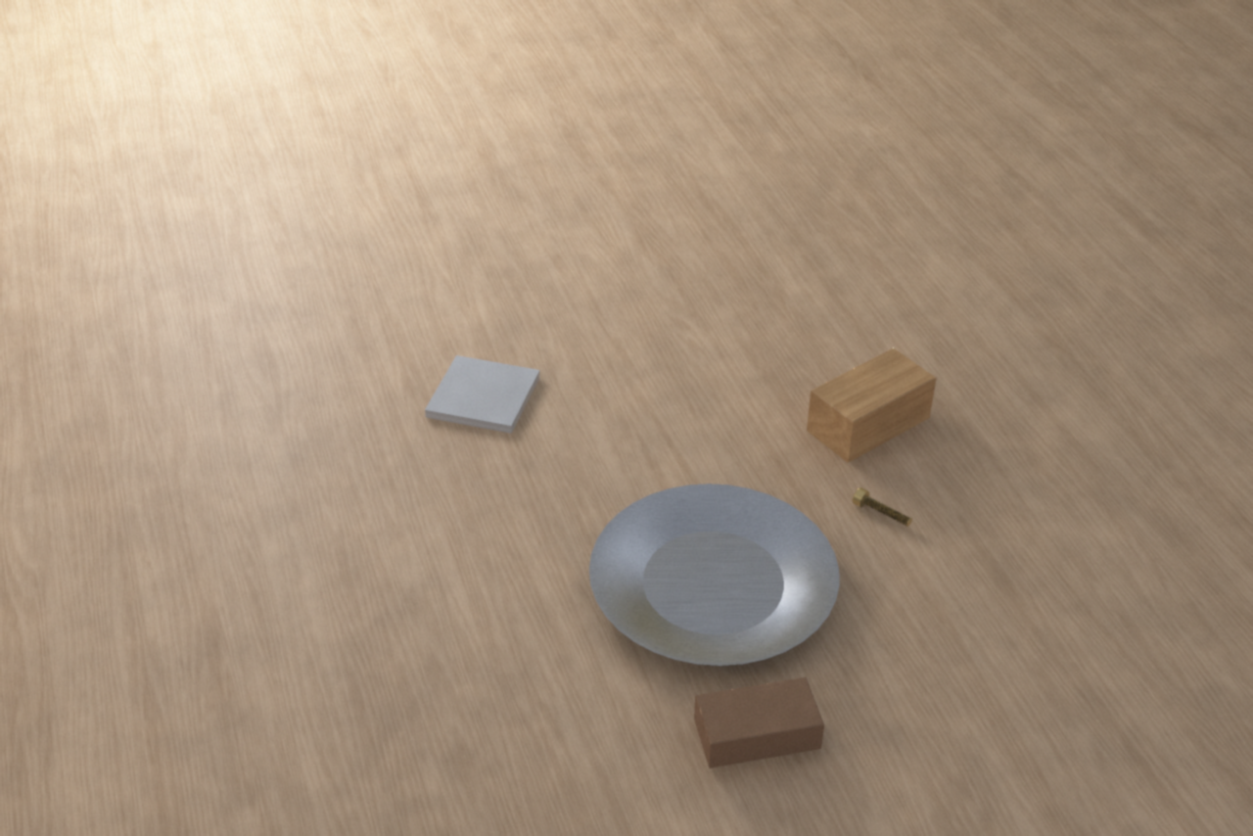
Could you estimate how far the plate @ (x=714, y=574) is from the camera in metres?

1.24

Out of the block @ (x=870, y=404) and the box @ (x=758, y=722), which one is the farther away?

block

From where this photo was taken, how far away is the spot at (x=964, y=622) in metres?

1.20

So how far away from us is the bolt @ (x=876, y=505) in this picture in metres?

1.29

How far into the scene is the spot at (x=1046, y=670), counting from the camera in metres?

1.17

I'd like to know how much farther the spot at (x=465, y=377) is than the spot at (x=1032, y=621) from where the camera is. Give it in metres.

0.21

